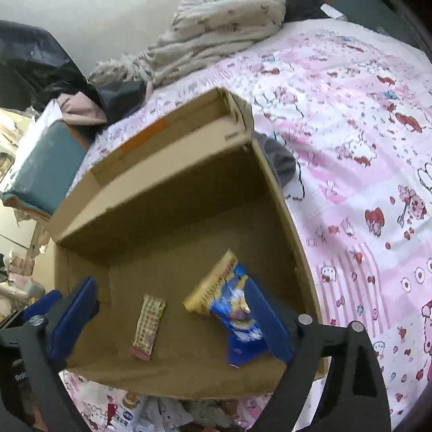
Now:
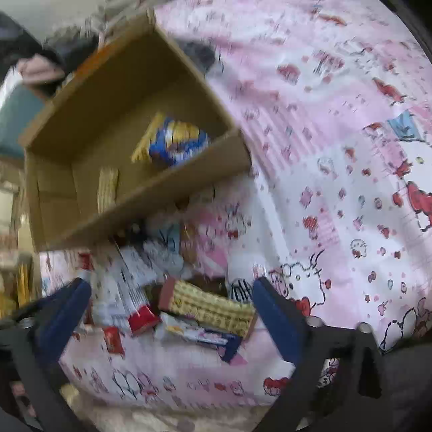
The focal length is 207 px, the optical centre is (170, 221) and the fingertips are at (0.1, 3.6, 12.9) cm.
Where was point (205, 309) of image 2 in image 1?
out of view
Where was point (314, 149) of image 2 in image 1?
[375, 330]
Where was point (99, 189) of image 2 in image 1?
[140, 317]
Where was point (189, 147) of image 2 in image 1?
[257, 324]
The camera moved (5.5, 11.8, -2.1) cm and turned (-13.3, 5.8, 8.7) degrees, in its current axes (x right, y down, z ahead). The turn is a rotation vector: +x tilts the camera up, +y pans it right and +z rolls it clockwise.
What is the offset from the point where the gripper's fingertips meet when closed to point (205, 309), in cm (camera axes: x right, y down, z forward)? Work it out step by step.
Same point in image 1: out of view, so can't triangulate
Depth by eye ≈ 17.6 cm
Right of the camera ≈ 3.2 cm
Down from the camera ≈ 8.0 cm
Offset = (right, down, depth) - fingertips = (3.2, 8.0, 17.6) - (0.1, 3.6, 12.9) = (3.1, 4.4, 4.7) cm
Would closing now pinch that exact spot? no
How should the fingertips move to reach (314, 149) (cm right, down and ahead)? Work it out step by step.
Same point in image 1: (375, 330)
Lens distortion: too large to triangulate
Depth by eye ≈ 15.6 cm
Right of the camera ≈ 14.1 cm
Down from the camera ≈ -7.1 cm
Offset = (right, down, depth) - fingertips = (14.1, -7.1, 15.6) - (0.1, 3.6, 12.9) = (14.0, -10.7, 2.7) cm
Would closing now pinch that exact spot? no
